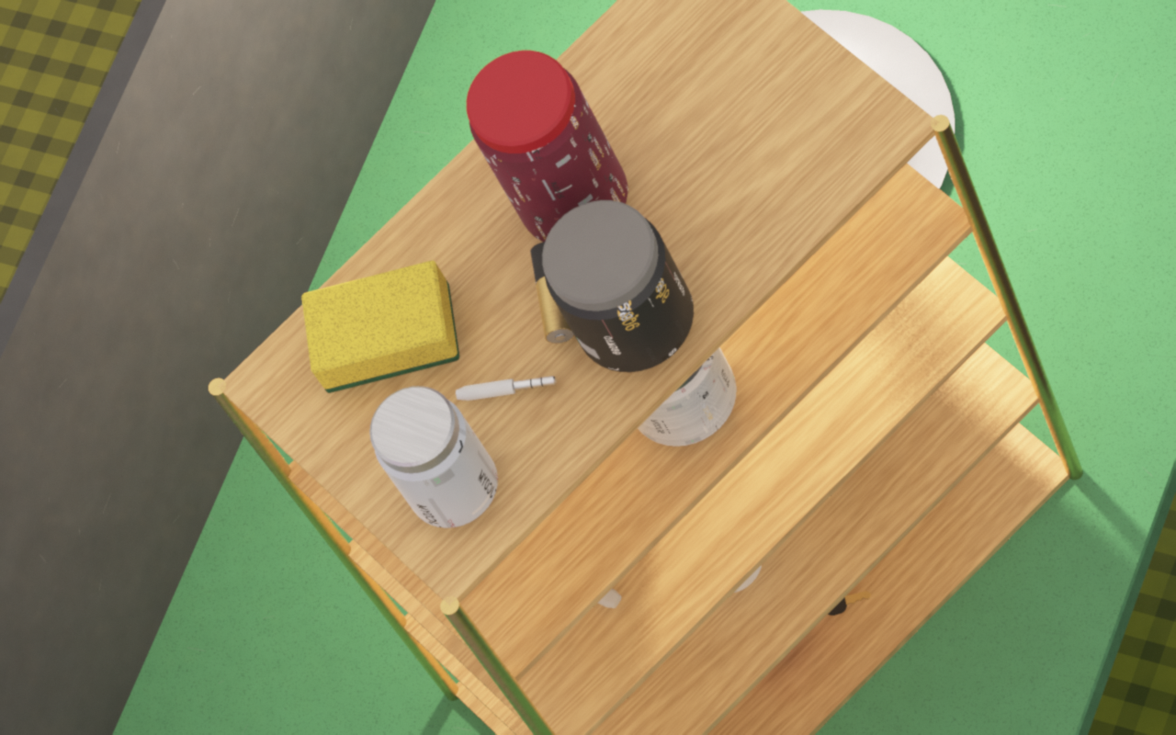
Estimate the camera's range to the plug @ [502, 388]. In m, please. Answer in JSON.
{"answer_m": 3.05}

How far does the camera sit from the jar @ [541, 139]? In m, please. Answer in JSON.
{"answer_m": 2.97}

Between the surface at [356, 135] and the sponge @ [380, 326], what's closest to the camera? Answer in JSON.
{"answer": "sponge @ [380, 326]"}

Where along the depth axis is the surface at [959, 519], counting from the camera? In m, please. Answer in JSON.
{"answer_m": 3.58}

Is the surface at [1022, 480] more in the foreground than the surface at [416, 443]? Answer in JSON.
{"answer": false}

Depth estimate for the surface at [16, 172], please. In m, please. Answer in JSON.
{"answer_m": 4.95}

